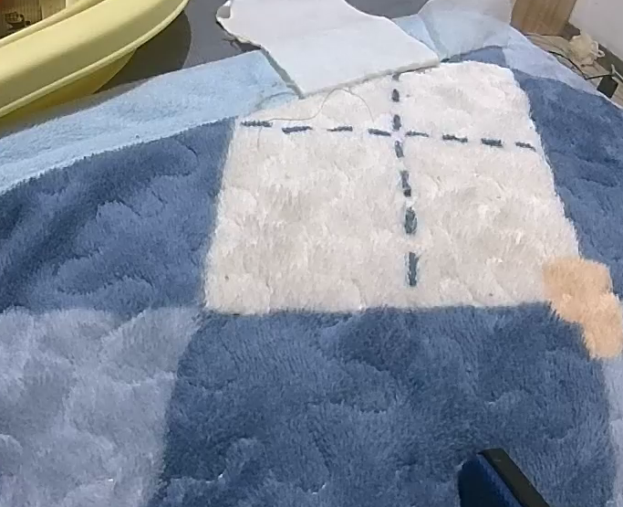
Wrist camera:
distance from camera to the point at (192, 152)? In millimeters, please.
154 mm

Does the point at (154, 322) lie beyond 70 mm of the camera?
yes

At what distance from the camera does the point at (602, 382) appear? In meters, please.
0.123 m

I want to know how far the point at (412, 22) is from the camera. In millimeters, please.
233 mm

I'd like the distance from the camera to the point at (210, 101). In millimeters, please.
169 mm

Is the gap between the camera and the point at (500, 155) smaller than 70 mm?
no

